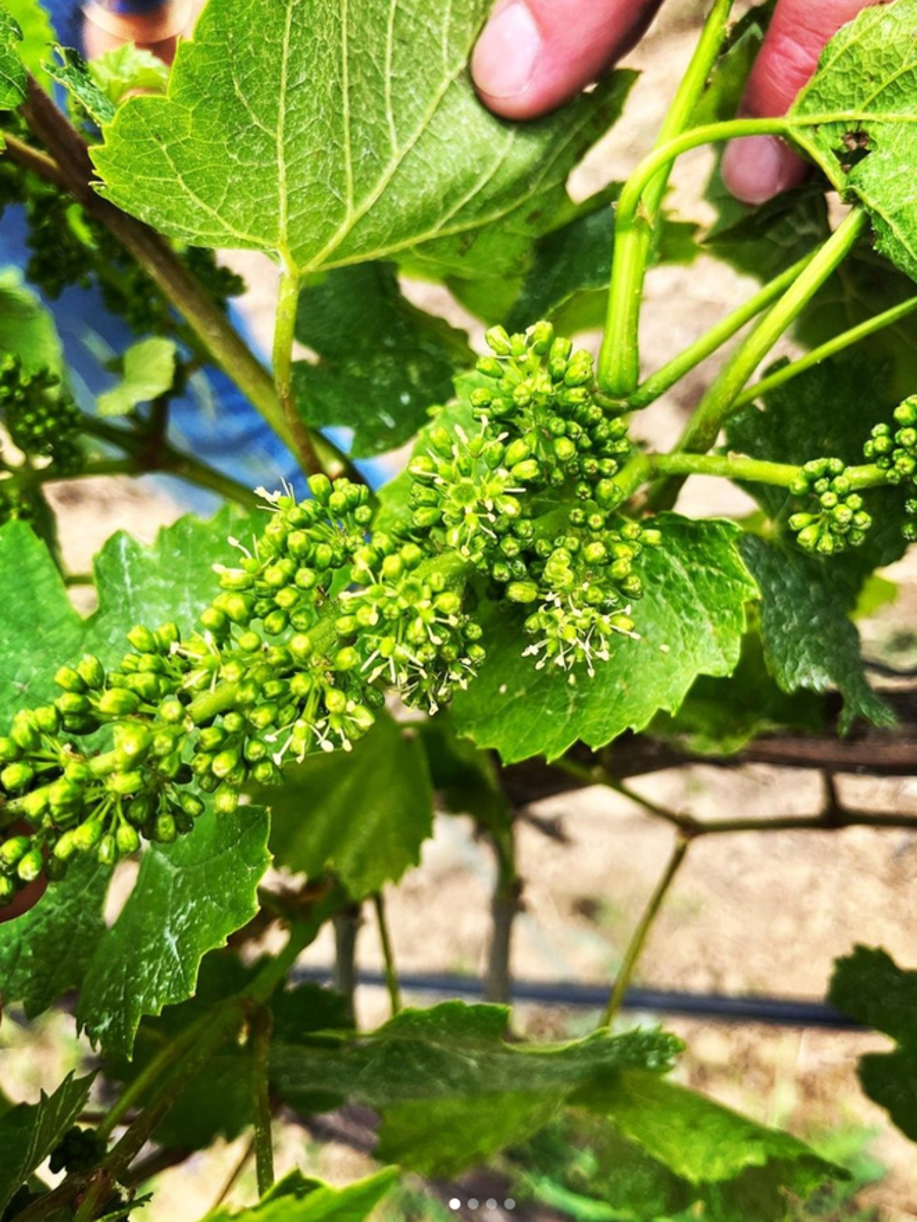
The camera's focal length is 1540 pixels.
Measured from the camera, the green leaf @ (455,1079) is 0.366 m away.
